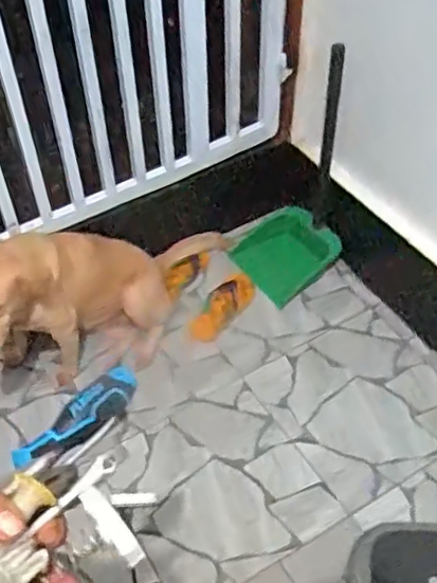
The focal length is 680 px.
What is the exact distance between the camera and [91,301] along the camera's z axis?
1596mm

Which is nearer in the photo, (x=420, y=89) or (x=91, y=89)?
(x=91, y=89)

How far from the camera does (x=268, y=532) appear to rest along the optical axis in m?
1.429

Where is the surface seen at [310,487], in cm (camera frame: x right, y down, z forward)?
(19.5, 42.0, 148.1)

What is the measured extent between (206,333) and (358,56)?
2.598ft

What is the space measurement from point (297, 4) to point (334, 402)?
944mm

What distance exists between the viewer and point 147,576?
135.5cm

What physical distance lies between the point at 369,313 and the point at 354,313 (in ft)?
0.123

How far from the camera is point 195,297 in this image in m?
1.862

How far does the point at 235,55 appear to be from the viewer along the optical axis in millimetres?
1627

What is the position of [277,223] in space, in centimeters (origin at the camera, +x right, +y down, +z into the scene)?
(16.2, -18.7, 189.8)

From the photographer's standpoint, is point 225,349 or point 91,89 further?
point 225,349

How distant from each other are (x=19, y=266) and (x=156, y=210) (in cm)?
78.7

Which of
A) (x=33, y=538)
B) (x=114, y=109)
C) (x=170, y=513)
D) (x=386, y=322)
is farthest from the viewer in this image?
(x=386, y=322)

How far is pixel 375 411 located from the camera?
162.3 centimetres

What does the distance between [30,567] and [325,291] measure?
153.2 centimetres

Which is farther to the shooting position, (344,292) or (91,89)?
(344,292)

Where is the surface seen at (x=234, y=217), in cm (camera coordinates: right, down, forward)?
(4.5, -21.9, 202.0)

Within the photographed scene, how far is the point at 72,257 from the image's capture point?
1489 mm

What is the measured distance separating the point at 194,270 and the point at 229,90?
49.3cm

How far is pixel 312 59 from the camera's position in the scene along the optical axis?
1719 mm

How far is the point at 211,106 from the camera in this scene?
1.718 m

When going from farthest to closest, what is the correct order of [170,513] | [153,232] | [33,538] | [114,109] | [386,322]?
1. [153,232]
2. [386,322]
3. [114,109]
4. [170,513]
5. [33,538]
